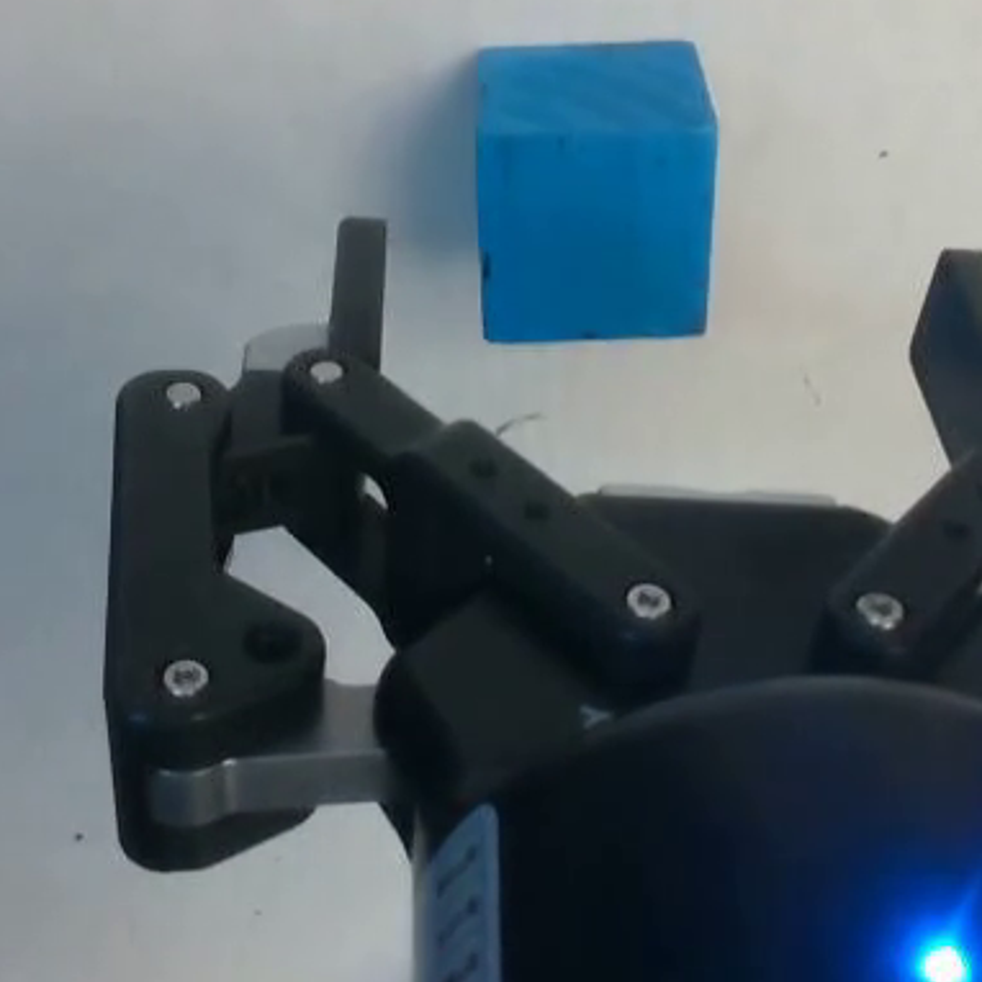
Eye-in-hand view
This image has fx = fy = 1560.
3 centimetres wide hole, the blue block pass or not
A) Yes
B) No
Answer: B
